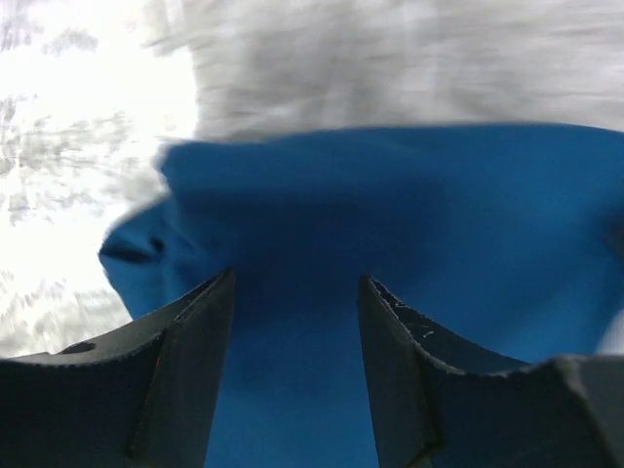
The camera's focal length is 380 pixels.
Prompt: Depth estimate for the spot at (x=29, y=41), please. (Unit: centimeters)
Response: Depth: 13.0 centimeters.

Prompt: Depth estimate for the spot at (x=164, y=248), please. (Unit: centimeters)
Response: Depth: 15.7 centimeters.

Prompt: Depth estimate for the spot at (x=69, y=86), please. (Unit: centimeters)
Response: Depth: 13.7 centimeters.

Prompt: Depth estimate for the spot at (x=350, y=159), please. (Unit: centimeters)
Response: Depth: 15.8 centimeters.

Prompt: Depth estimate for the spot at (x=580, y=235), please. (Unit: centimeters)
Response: Depth: 18.3 centimeters.

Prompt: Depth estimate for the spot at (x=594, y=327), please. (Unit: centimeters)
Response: Depth: 20.1 centimeters.

